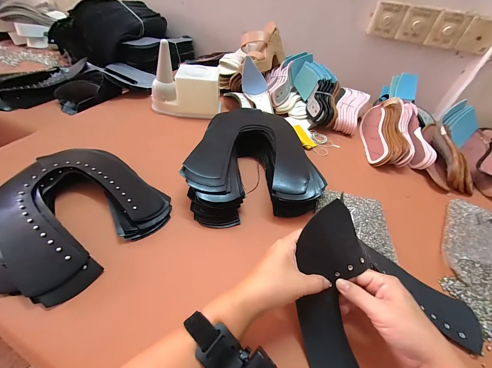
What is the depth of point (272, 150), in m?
0.419
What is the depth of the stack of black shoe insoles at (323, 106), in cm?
65.6
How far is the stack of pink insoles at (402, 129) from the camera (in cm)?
59.0
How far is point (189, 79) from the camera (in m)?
0.553
